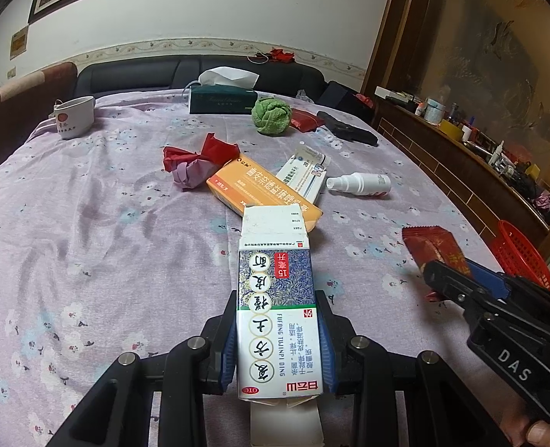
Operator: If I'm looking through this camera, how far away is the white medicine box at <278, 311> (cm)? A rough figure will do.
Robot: The depth is 9 centimeters.
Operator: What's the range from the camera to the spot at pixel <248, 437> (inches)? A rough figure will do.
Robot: About 3 inches.
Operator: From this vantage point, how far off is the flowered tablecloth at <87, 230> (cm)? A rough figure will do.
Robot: Roughly 16 centimeters.
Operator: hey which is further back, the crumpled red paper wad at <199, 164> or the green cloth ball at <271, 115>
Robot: The green cloth ball, I'd say.
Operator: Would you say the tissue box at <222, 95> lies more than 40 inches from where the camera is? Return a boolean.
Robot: false
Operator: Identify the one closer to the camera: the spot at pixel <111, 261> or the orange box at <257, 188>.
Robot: The spot at pixel <111, 261> is closer to the camera.
